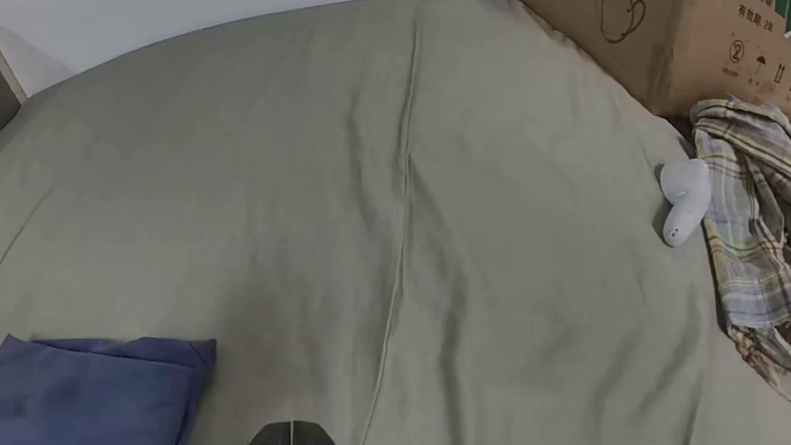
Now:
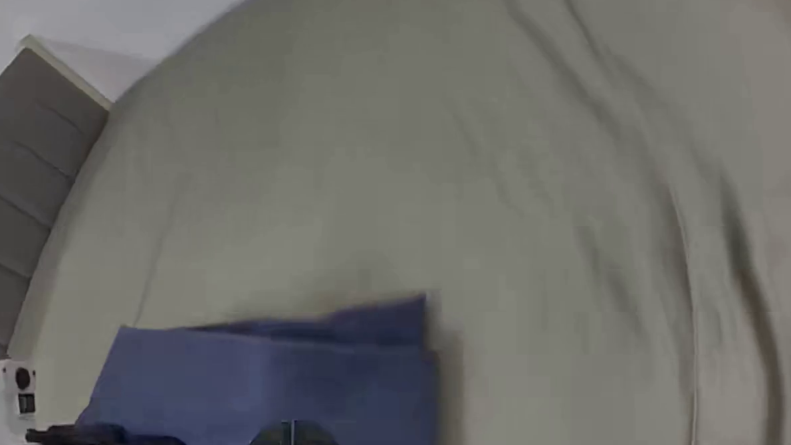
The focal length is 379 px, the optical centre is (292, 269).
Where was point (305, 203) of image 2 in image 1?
[116, 239]
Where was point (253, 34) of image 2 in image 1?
[155, 75]
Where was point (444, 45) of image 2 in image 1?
[278, 129]
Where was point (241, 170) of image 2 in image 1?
[86, 198]
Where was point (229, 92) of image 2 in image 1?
[110, 125]
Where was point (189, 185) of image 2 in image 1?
[47, 199]
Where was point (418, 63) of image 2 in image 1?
[250, 140]
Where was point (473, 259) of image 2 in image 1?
[207, 311]
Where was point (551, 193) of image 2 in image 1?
[290, 271]
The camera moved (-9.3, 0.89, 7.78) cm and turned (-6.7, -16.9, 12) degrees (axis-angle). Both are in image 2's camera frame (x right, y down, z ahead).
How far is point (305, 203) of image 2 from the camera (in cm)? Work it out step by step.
Same point in image 1: (116, 239)
Lens distortion: too large to triangulate
Estimated depth ≈ 34.3 cm
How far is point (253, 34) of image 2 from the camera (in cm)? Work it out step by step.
Same point in image 1: (155, 75)
Lens distortion: too large to triangulate
Estimated depth ≈ 65.4 cm
